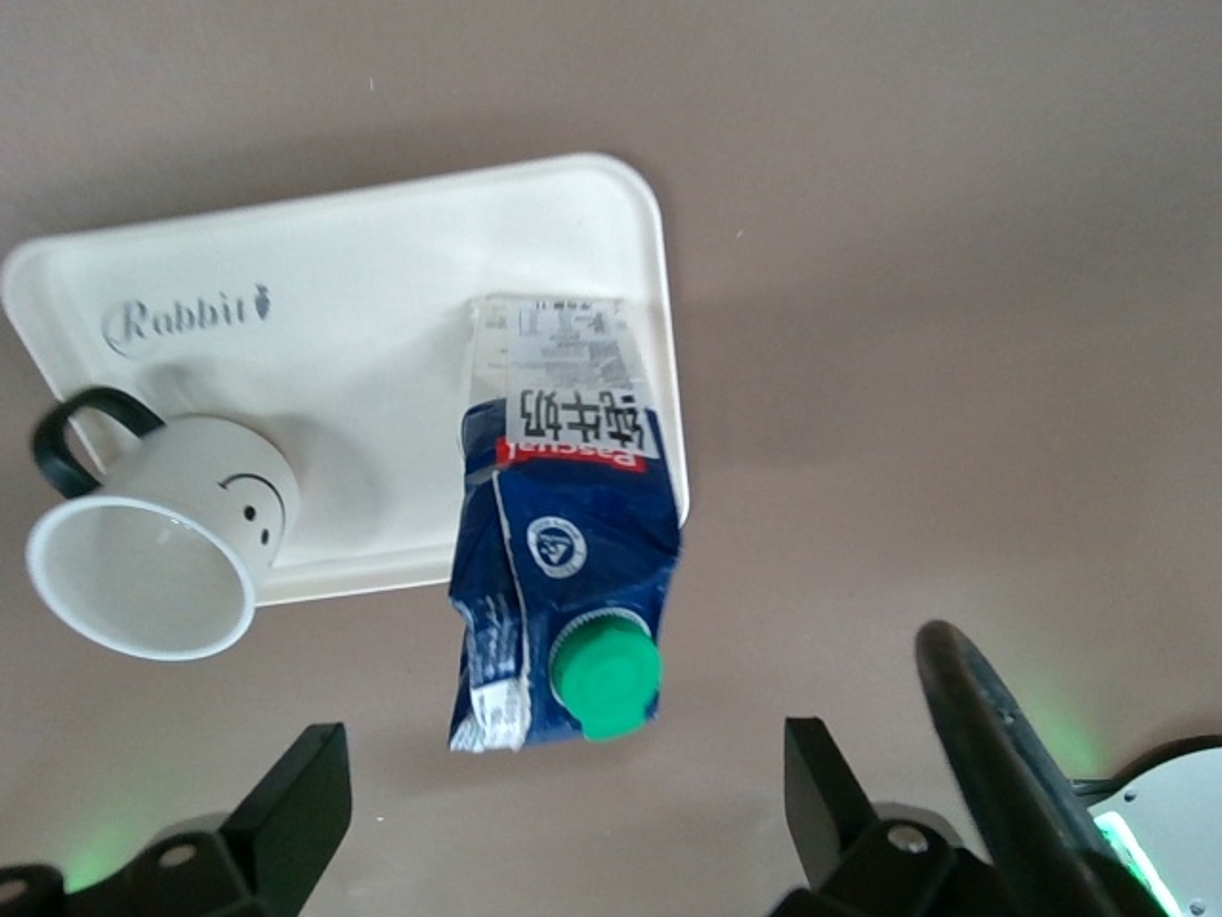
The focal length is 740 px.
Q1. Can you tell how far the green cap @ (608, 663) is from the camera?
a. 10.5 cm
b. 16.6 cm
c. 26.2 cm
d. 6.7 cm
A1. b

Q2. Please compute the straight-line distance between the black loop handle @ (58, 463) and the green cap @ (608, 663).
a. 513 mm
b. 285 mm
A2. b

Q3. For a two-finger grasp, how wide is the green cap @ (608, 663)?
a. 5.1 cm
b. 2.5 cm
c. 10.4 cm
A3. b

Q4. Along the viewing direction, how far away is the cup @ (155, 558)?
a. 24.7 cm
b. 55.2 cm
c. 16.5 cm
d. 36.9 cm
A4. d

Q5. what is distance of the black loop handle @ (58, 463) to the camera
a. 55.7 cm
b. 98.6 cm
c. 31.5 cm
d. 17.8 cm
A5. c

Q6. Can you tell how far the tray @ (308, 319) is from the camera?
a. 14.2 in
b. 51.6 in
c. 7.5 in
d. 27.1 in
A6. a

